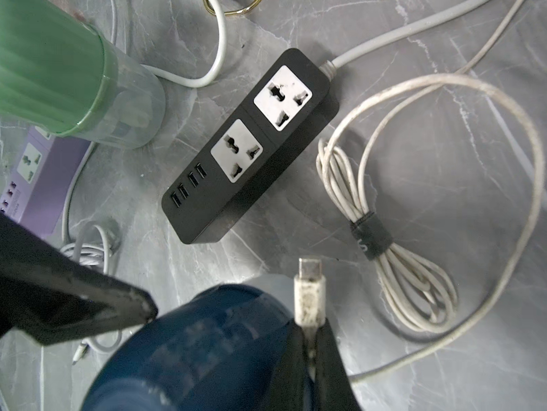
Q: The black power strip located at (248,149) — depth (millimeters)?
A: 173 mm
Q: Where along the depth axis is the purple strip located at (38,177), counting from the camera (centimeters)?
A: 28.1 cm
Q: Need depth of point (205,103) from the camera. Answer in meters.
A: 0.235 m
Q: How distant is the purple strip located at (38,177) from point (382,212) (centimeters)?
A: 35.2 cm
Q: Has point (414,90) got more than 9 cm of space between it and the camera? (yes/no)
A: Yes
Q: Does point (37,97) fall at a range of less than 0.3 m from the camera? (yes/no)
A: Yes
